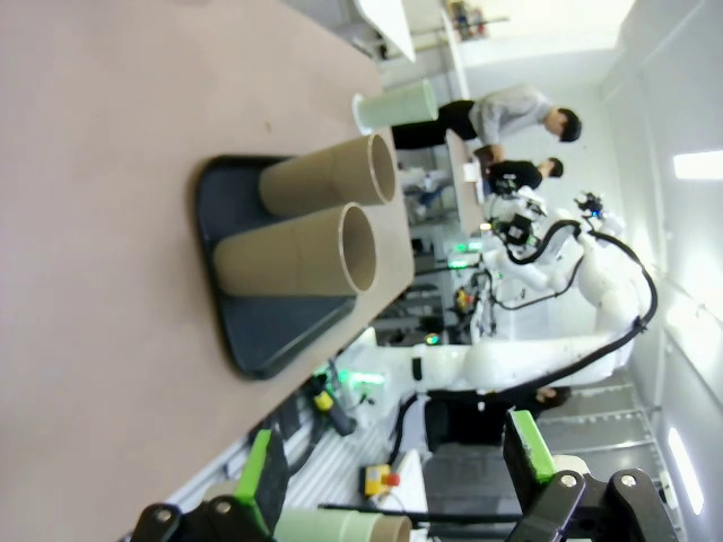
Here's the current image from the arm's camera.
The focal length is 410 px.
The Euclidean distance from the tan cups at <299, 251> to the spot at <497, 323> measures two hundred twenty-eight centimetres.
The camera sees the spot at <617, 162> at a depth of four hundred twenty-three centimetres.
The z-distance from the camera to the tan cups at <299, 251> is thirty-six centimetres.
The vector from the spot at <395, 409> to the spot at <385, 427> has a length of twenty-two centimetres.
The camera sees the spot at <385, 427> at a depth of one hundred twenty-one centimetres.
